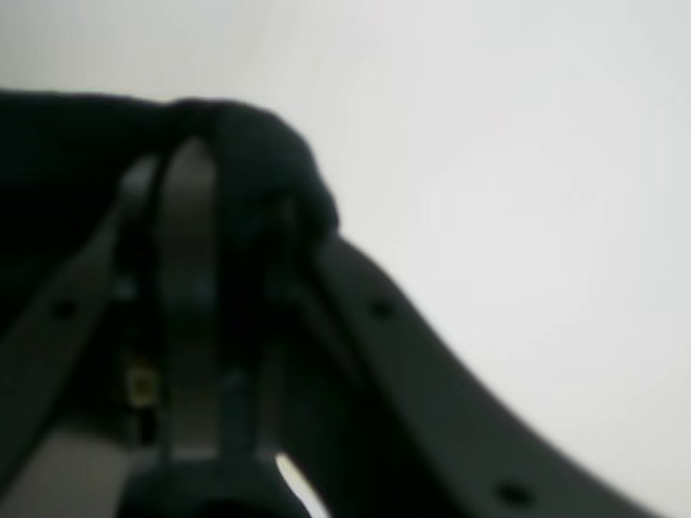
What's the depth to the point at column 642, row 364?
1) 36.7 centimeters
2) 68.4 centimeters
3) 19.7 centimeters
2
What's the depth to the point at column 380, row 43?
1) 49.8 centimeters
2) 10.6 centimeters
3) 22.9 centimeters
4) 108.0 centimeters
1
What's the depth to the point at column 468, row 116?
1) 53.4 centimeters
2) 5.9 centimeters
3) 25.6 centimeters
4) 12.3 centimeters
1
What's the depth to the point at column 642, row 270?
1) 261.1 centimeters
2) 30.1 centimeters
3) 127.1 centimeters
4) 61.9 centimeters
4
